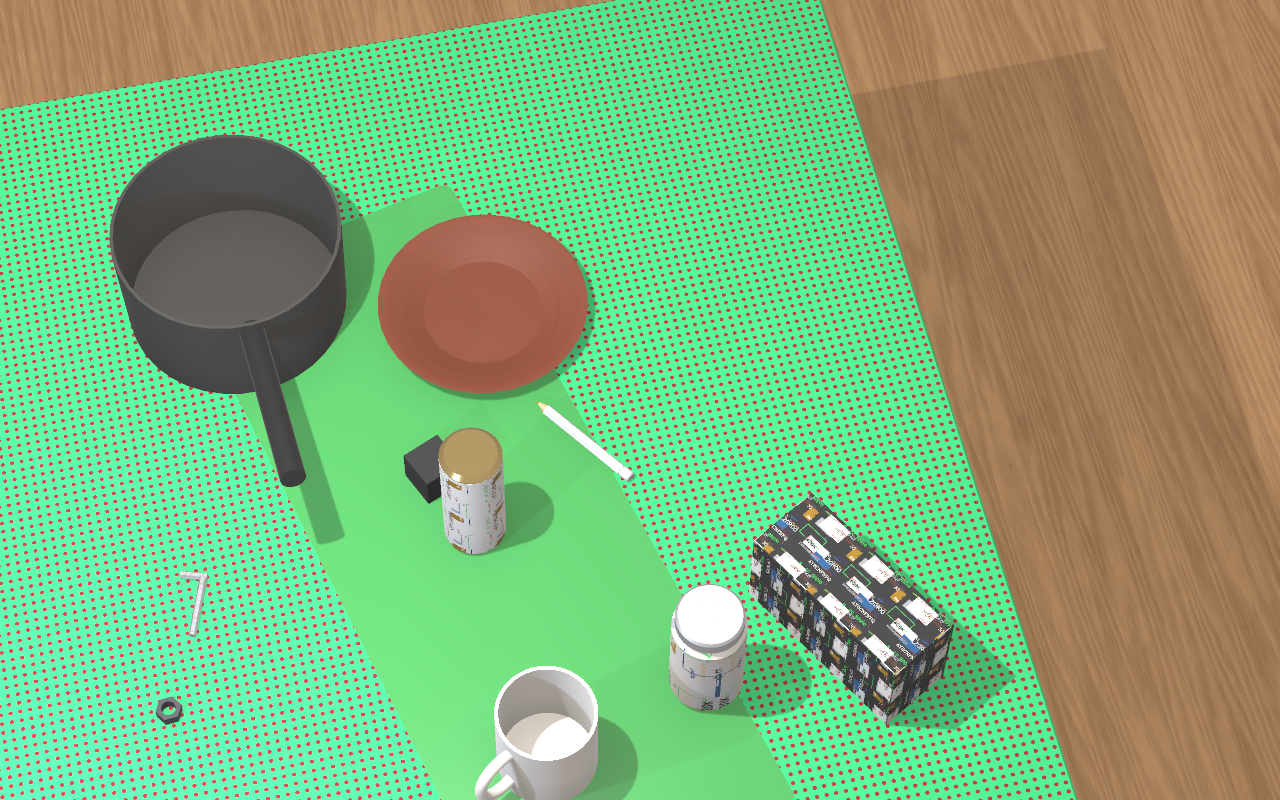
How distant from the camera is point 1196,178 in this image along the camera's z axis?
404.7 cm

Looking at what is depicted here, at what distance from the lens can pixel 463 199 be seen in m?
2.980

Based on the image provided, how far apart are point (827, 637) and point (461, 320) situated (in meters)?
0.461

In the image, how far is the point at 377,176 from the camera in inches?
117.79

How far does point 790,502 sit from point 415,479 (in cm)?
32.4

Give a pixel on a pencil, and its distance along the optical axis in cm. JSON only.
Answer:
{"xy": [586, 442], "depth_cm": 284.4}

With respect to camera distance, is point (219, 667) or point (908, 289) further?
point (908, 289)

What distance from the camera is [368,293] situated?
9.607ft

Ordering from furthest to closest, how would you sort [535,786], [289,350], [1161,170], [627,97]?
[1161,170]
[627,97]
[289,350]
[535,786]

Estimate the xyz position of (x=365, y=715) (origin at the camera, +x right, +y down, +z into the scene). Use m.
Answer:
(-0.228, 0.262, 2.721)

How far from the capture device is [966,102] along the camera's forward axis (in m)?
4.100

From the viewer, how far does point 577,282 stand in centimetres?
291.6

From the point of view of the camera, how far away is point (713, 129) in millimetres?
3023

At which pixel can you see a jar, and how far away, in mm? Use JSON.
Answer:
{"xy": [708, 647], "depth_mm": 2623}

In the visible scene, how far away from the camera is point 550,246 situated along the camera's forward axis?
9.630 feet

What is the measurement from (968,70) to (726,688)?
1610 mm

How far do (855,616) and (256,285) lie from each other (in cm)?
64.4

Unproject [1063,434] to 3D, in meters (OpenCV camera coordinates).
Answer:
(0.500, 0.041, 3.862)
